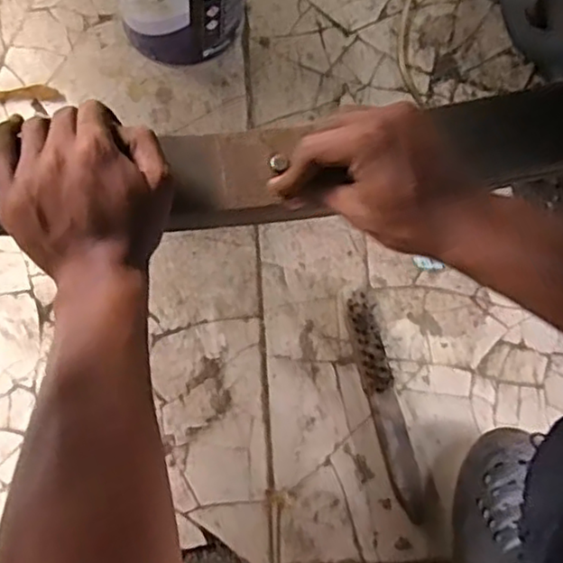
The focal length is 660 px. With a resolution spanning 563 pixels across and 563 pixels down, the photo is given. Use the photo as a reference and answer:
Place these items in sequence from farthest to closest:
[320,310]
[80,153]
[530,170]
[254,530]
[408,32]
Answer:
[408,32]
[320,310]
[254,530]
[530,170]
[80,153]

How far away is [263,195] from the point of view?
18.69 inches

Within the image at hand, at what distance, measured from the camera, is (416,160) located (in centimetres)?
39.5

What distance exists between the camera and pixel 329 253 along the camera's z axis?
2.387 feet

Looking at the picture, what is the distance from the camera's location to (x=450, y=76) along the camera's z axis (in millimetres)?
793

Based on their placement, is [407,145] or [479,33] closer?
[407,145]

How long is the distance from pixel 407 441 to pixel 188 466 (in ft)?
0.698

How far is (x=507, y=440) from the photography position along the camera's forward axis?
2.124 feet

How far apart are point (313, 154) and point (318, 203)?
4.8 centimetres

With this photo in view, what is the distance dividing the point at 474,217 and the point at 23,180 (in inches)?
10.70

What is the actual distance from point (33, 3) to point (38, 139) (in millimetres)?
436

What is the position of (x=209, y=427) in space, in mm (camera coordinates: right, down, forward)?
(-72, 145, 667)

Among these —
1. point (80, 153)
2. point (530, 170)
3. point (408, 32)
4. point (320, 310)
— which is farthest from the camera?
point (408, 32)

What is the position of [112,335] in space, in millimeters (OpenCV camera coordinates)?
(-91, 29, 351)

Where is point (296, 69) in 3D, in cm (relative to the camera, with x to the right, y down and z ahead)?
(1.8, -24.9, 76.9)

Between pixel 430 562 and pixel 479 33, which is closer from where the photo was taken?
pixel 430 562

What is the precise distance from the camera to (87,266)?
401mm

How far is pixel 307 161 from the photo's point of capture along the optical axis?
1.388 ft

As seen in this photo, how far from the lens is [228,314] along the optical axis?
0.699 m

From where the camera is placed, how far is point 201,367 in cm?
68.2

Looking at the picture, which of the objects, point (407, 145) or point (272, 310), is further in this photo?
point (272, 310)

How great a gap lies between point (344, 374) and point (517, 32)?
45.4 centimetres

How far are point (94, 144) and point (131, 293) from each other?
9.6 cm
